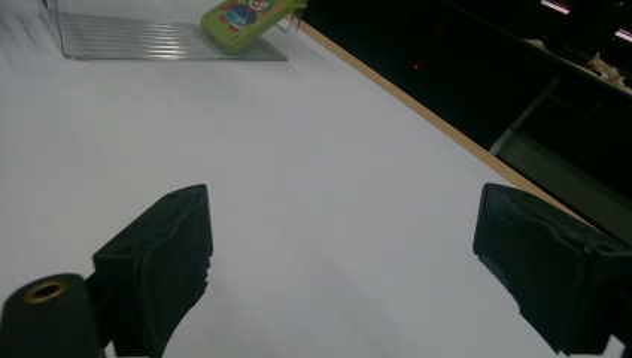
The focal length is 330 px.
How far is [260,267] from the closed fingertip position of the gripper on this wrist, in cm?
10.4

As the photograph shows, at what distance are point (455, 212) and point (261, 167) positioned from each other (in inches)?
7.44

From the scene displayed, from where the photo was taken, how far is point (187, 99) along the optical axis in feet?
0.970

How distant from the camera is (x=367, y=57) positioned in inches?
63.42

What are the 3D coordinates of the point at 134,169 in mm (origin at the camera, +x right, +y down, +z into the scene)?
(-121, -6, 217)

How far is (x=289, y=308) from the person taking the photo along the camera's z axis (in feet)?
0.598

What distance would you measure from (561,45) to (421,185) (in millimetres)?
1051

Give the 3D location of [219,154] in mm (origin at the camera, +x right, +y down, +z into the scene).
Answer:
(-75, -19, 256)

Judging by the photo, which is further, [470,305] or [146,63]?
[146,63]

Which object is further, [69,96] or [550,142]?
[550,142]

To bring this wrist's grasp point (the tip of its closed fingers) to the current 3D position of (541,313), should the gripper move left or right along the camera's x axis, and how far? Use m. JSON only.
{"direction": "right", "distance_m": 0.042}

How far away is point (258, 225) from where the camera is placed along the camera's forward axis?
0.217 m

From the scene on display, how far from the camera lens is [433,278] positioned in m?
0.237

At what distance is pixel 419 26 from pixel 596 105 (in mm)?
896

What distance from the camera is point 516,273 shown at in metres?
0.080

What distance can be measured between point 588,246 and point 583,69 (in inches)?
49.19

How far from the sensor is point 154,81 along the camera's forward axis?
29.9 centimetres

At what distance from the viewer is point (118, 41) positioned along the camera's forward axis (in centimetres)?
32.4

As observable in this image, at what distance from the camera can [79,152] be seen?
0.210m

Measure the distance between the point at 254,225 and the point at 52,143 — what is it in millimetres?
140

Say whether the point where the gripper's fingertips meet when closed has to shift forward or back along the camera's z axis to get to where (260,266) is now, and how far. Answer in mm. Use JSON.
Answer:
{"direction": "forward", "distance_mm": 83}

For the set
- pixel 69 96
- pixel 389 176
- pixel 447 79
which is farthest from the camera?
pixel 447 79

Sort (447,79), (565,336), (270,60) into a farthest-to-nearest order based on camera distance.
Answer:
1. (447,79)
2. (270,60)
3. (565,336)

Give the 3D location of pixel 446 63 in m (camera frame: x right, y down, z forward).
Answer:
(0.724, -0.637, 1.783)

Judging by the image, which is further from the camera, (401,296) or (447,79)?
(447,79)

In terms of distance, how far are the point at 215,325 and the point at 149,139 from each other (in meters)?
0.150

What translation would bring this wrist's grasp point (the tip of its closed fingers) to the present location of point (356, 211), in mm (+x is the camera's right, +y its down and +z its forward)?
(25, 20, 150)
